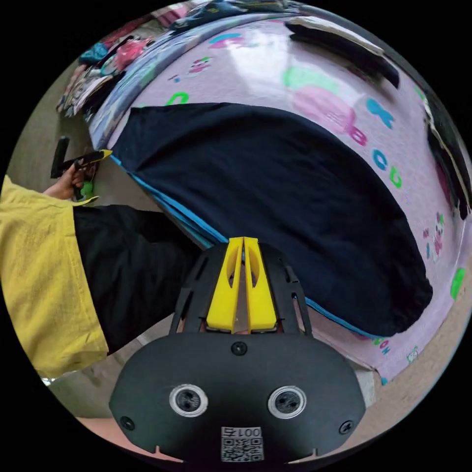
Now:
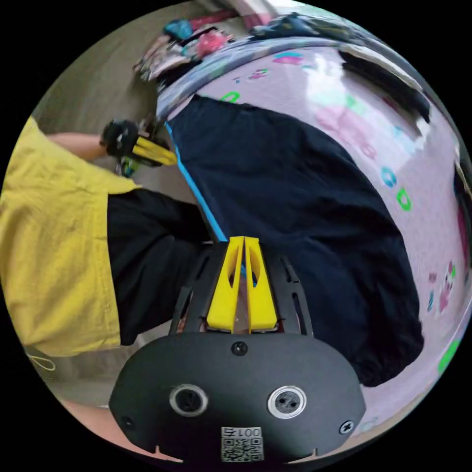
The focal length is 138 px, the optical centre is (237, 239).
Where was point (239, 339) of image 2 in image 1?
on the gripper
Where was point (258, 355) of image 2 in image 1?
on the gripper
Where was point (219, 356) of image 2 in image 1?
on the gripper
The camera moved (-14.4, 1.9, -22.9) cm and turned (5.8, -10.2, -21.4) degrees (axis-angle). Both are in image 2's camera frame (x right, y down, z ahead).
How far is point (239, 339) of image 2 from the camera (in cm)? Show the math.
In image 1: it moves with the camera, so can't triangulate
Estimated depth ≈ 4.7 cm
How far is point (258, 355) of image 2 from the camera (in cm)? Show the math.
In image 1: it moves with the camera, so can't triangulate
Estimated depth ≈ 4.1 cm
